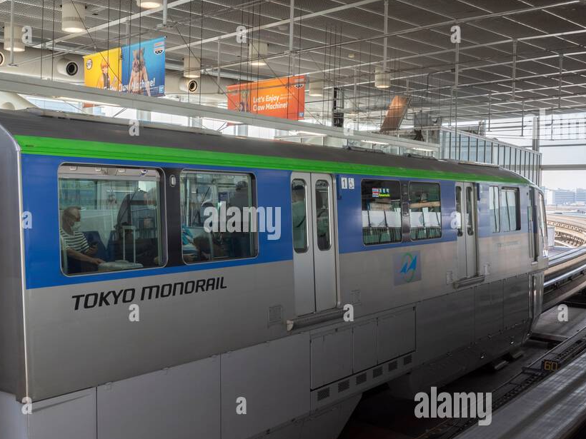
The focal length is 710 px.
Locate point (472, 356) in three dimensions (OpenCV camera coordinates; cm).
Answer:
(294, 226, 1189)

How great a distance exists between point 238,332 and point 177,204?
148 centimetres

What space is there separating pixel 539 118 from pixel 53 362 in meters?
35.7

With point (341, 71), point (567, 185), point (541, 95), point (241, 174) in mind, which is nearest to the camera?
point (241, 174)

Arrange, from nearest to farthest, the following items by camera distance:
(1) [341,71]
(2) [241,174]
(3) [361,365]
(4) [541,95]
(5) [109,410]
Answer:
(5) [109,410] < (2) [241,174] < (3) [361,365] < (1) [341,71] < (4) [541,95]

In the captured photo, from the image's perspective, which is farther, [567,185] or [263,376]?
[567,185]

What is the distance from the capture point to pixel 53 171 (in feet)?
17.6

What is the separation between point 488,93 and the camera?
3026 cm

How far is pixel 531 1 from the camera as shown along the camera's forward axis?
16149 mm

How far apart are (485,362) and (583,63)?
1390 centimetres

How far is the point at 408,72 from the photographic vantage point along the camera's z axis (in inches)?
981

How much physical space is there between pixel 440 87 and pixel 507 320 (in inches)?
641

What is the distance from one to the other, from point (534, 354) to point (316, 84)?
15.6 metres

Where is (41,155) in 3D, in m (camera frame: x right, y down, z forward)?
(-1.89, -0.48, 5.29)

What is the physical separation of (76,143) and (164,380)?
2.16 metres

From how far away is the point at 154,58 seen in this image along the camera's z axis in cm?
1319

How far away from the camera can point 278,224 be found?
7.63 metres

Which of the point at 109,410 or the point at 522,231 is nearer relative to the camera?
the point at 109,410

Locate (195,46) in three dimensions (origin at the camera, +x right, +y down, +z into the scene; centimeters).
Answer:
(-283, -501, 2073)

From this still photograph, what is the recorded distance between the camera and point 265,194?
752 centimetres

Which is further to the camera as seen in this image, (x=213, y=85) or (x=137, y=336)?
(x=213, y=85)

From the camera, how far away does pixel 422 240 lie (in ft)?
34.1

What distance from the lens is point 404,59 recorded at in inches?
891
